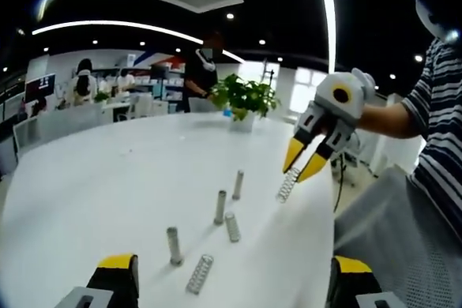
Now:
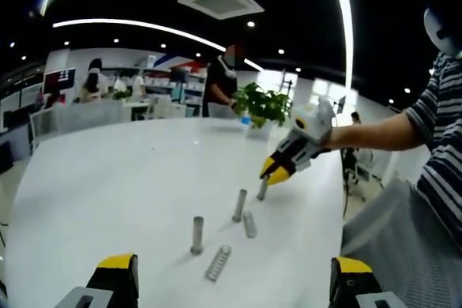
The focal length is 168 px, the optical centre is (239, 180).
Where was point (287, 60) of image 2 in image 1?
[268, 50]
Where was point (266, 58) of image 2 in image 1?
[246, 49]
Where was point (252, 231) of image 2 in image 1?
[235, 235]
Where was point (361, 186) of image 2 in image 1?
[349, 172]
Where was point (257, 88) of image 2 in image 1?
[237, 80]
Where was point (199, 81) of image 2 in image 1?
[180, 77]
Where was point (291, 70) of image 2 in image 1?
[272, 60]
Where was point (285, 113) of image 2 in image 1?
[268, 103]
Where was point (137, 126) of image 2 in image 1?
[117, 128]
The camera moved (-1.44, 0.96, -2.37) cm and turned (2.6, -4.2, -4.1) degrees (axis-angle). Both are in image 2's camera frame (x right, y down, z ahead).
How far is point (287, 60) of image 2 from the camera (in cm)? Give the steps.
Same point in image 1: (268, 50)
Lens distortion: too large to triangulate
Estimated depth ≈ 374.3 cm
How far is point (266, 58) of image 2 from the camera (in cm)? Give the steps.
Same point in image 1: (246, 49)
Lens distortion: too large to triangulate
Estimated depth ≈ 398.4 cm
